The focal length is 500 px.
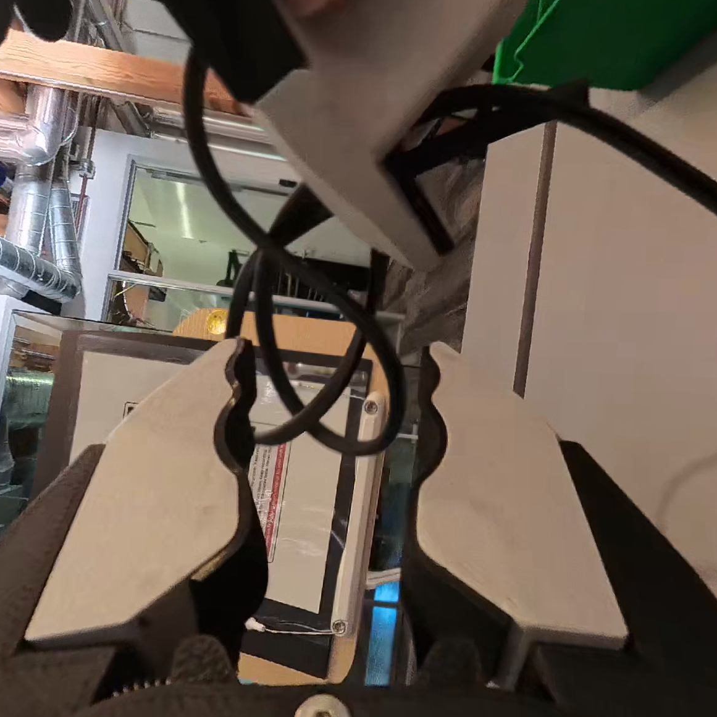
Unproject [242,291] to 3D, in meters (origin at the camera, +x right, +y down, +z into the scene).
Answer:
(-0.039, -0.022, 0.166)

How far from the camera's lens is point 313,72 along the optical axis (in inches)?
3.81

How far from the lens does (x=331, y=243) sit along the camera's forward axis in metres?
4.88

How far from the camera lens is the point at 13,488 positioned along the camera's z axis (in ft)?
11.00

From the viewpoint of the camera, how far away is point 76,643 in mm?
57

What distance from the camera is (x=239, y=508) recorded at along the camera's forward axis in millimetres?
76

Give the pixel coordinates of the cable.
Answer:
(645,147)

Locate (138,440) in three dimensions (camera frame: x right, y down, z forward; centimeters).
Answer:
(-4.1, 1.5, 8.9)

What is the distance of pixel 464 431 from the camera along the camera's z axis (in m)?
0.10

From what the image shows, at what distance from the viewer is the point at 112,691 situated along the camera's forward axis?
0.05 m

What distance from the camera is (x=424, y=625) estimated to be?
75 millimetres
